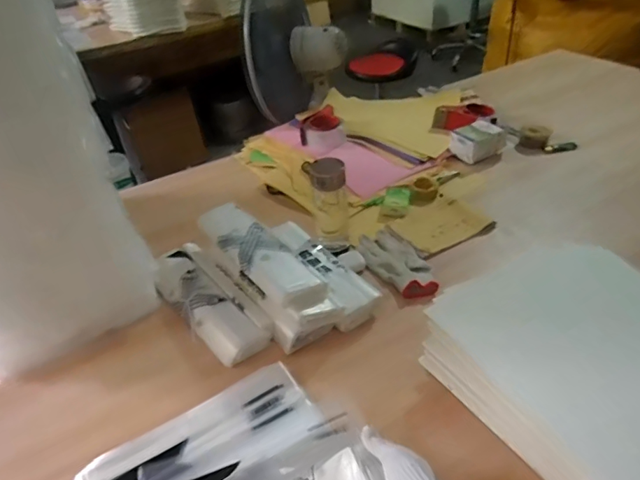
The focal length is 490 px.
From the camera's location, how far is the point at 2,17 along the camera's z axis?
0.552 m

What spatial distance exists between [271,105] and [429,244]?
802 mm

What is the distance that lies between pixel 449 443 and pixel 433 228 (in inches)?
18.38

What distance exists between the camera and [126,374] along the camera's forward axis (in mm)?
791

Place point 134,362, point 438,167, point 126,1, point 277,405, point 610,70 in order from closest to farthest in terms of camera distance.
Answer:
point 277,405 < point 134,362 < point 438,167 < point 610,70 < point 126,1

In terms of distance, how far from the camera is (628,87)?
1.281 meters

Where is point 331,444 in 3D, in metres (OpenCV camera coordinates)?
(0.014, 0.245, 0.586)

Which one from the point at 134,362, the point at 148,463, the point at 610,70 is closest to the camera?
the point at 148,463

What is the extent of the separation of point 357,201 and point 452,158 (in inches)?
11.45

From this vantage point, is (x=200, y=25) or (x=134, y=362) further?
(x=200, y=25)

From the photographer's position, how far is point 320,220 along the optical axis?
0.906m

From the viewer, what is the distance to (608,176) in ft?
3.596

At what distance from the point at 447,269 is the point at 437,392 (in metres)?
0.390

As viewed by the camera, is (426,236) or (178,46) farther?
(178,46)

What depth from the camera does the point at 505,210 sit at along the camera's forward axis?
39.14 inches

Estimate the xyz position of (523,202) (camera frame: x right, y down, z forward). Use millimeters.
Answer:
(421, -77, 1015)

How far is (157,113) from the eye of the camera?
104.39 inches

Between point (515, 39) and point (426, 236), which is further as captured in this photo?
point (515, 39)

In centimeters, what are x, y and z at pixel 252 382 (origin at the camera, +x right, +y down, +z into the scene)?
(-10.0, 21.2, 72.9)

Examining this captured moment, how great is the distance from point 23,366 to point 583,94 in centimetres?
142.0

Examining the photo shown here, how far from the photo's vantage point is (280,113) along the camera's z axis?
1.572m

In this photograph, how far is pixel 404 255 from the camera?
0.913m

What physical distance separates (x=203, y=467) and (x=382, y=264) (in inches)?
18.16
